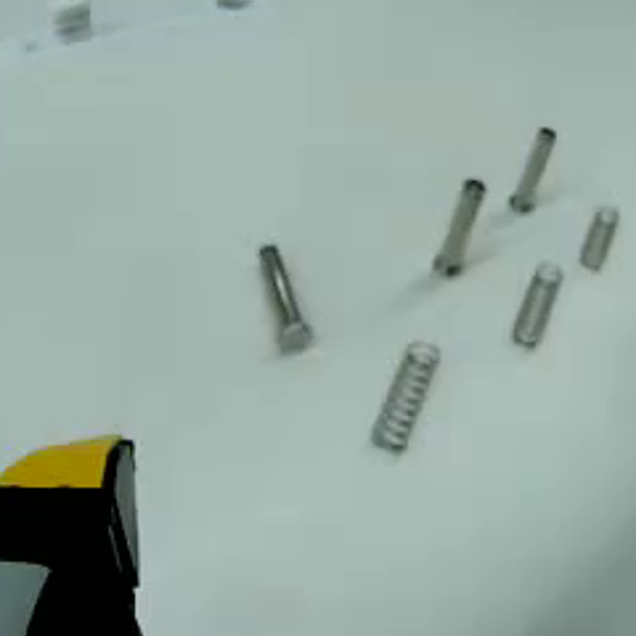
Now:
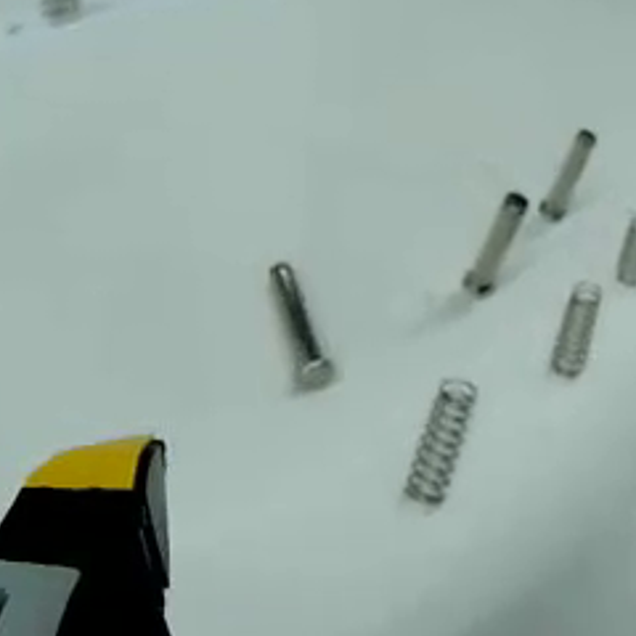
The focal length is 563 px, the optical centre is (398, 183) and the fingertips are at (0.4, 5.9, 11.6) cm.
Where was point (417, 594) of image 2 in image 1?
[379, 532]
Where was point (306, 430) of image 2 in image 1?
[283, 391]
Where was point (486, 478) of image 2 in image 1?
[446, 430]
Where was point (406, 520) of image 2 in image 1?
[371, 465]
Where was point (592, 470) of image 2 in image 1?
[547, 426]
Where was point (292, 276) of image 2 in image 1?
[278, 257]
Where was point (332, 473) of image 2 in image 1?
[306, 424]
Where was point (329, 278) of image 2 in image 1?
[311, 260]
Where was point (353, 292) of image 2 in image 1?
[332, 272]
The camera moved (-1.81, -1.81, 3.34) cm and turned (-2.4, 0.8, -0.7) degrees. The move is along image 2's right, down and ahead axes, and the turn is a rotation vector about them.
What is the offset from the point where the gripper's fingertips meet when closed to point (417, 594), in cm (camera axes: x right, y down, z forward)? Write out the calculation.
Same point in image 1: (379, 532)
Lens distortion: too large to triangulate
Estimated depth ≈ 15.9 cm
Right of the camera ≈ 0.7 cm
Down from the camera ≈ 14.5 cm
From the fingertips = (right, down, depth) - fingertips = (0.7, 14.5, 15.9) - (0.4, 5.9, 11.6) = (0.3, 8.6, 4.3) cm
Between the fingers? no
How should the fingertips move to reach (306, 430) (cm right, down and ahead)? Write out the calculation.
Same point in image 1: (283, 391)
Lens distortion: too large to triangulate
Estimated depth ≈ 20.2 cm
Right of the camera ≈ -3.6 cm
Down from the camera ≈ 9.6 cm
From the fingertips = (right, down, depth) - fingertips = (-3.6, 9.6, 20.2) - (0.4, 5.9, 11.6) = (-4.0, 3.7, 8.6) cm
Between the fingers? no
